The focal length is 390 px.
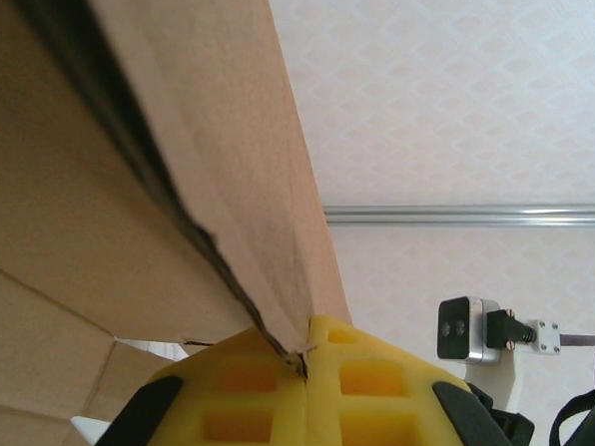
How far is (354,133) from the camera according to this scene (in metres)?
0.627

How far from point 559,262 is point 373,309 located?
362 millimetres

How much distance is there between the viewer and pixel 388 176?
2.379ft

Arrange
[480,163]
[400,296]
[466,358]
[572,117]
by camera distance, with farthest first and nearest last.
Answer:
[400,296] → [480,163] → [572,117] → [466,358]

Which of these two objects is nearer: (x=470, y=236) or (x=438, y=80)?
(x=438, y=80)

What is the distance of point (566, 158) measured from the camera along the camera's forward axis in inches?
24.22

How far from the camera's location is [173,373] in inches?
2.60

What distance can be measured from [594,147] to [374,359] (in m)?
0.693

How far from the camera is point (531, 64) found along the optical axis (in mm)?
465

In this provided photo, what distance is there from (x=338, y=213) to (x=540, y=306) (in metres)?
0.420

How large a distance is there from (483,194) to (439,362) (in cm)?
32.6

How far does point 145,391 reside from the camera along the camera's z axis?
6.1cm

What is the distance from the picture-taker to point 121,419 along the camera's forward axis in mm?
55

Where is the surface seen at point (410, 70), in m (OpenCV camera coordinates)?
(0.147, -0.198, 0.499)

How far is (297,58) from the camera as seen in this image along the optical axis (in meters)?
0.507

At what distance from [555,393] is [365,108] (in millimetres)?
556

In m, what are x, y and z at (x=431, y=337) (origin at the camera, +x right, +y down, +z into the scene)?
(0.246, 0.210, 0.713)

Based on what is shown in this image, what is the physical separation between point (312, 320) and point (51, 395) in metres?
0.190

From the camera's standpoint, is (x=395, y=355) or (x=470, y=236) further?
(x=470, y=236)

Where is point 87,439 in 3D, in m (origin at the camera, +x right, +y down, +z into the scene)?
(-0.120, 0.123, 0.225)

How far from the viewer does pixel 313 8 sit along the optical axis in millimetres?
440

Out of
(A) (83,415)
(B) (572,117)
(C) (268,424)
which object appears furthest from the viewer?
(B) (572,117)

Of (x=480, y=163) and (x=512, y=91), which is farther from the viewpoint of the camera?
(x=480, y=163)
